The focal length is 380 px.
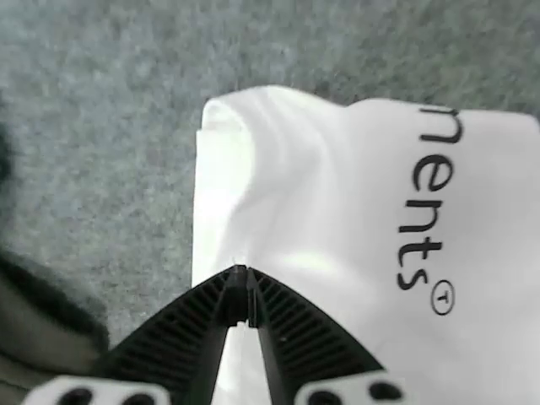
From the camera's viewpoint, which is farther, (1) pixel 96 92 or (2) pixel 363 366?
(1) pixel 96 92

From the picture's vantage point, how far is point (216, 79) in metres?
0.117

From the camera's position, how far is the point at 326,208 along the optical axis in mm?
131

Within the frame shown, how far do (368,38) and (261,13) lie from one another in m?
0.032

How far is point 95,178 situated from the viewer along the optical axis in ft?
0.429

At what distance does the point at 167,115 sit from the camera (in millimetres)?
122

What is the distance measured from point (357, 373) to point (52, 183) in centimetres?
11.3

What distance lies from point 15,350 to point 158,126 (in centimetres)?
9.5

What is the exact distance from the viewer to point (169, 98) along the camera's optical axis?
0.120 m

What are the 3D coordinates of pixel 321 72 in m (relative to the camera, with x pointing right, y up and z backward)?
(0.018, 0.038, -0.116)

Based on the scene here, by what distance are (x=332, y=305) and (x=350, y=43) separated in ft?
0.290

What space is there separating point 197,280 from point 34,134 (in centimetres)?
7.4

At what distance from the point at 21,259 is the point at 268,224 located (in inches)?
3.68

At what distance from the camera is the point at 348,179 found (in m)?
0.127

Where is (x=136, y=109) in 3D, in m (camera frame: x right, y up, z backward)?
(-0.039, 0.029, -0.121)

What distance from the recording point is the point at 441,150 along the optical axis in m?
0.123

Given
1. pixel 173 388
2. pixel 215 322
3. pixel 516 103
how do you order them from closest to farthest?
pixel 173 388, pixel 215 322, pixel 516 103

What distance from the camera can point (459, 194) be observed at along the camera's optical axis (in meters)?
0.129

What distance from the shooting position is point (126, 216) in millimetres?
136

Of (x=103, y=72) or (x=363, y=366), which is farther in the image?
(x=103, y=72)

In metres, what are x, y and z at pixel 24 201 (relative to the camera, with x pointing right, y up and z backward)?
(-0.082, 0.000, -0.134)

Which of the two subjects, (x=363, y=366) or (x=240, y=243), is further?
(x=240, y=243)

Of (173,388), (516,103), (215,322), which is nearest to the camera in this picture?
(173,388)
